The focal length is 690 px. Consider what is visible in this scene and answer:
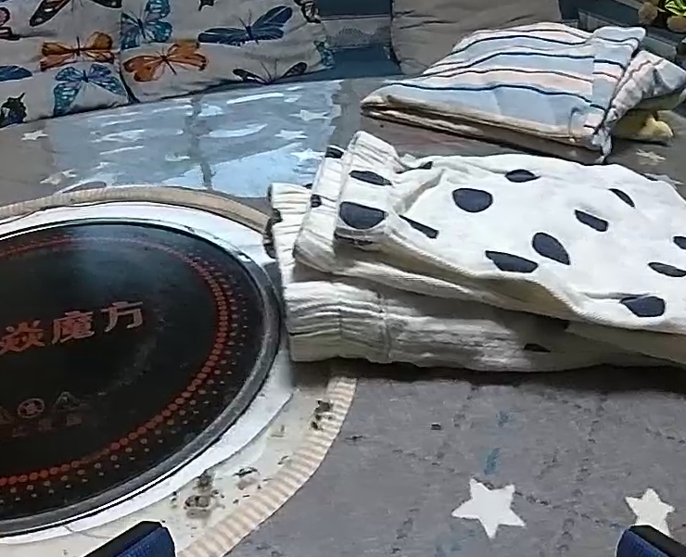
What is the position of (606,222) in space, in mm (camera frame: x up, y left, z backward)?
(30, -132, -329)

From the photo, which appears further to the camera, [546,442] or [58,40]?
[58,40]

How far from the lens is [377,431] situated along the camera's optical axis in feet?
0.79

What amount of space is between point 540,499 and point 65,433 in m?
0.17

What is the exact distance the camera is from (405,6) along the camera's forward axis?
1568 mm

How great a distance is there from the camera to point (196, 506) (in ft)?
0.69

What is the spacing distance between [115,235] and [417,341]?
19.1 centimetres

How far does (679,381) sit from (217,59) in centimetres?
121.6

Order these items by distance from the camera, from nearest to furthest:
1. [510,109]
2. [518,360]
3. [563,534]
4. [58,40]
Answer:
1. [563,534]
2. [518,360]
3. [510,109]
4. [58,40]

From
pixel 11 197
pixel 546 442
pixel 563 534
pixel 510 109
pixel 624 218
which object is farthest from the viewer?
pixel 510 109

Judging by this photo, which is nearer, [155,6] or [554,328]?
[554,328]

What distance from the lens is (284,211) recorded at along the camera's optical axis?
1.036ft

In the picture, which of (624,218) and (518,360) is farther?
(624,218)

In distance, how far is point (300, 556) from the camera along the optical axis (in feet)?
0.64

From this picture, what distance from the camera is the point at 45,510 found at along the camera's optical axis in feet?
0.68

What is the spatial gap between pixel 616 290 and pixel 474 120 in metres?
0.27

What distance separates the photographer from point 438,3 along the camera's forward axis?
157.2 centimetres

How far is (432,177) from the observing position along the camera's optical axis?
330mm

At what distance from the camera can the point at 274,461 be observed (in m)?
0.23

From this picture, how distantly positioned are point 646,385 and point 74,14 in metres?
1.27

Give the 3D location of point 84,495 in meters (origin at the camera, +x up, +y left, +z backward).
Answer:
(-0.071, 0.089, -0.214)

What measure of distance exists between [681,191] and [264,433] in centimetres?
35.9

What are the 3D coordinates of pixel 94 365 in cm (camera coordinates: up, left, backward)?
(-3.4, 10.4, -27.3)
